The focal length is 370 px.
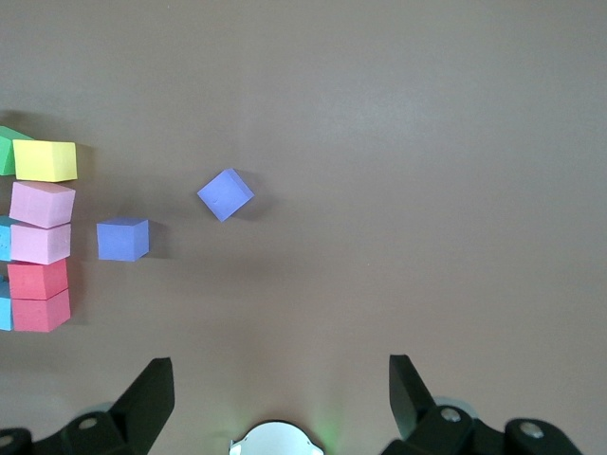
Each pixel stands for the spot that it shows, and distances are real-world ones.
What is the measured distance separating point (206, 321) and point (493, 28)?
702 mm

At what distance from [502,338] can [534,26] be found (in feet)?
1.781

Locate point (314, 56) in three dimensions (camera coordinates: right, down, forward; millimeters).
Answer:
(14, -279, 591)

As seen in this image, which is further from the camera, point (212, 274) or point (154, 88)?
point (212, 274)

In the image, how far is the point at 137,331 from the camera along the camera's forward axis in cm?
69.4

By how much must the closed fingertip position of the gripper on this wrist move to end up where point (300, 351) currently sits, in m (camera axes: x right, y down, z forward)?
(0.000, 0.173, 0.535)

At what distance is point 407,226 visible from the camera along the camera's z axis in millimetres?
647

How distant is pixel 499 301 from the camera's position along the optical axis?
0.674 metres

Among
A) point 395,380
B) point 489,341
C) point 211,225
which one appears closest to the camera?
point 395,380

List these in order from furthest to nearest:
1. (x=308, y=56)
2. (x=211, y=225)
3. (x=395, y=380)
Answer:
(x=211, y=225) > (x=308, y=56) > (x=395, y=380)

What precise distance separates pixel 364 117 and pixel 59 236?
1.840 feet

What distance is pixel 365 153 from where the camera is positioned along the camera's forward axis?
0.621m

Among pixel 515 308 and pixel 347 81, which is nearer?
pixel 347 81

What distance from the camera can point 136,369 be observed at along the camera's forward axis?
711 millimetres

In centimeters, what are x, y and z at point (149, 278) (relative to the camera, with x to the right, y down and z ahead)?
(-28.7, 9.0, 67.2)

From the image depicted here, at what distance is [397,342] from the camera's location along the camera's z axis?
2.273 ft

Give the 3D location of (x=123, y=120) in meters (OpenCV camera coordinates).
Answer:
(-0.306, -0.182, 0.613)

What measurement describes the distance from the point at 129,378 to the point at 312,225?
1.554ft

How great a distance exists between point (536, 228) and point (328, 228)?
1.208ft

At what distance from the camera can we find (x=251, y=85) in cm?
60.0

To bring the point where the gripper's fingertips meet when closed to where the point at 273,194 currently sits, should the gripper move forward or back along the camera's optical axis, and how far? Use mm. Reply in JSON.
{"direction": "forward", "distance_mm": 474}

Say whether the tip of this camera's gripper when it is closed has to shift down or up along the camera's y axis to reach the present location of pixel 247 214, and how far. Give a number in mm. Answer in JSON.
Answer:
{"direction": "up", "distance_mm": 85}

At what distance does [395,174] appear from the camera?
62.8cm

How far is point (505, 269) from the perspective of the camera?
661 millimetres

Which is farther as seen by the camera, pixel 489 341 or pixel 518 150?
pixel 489 341

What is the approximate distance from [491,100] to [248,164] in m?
0.419

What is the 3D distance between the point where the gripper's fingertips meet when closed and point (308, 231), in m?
0.490
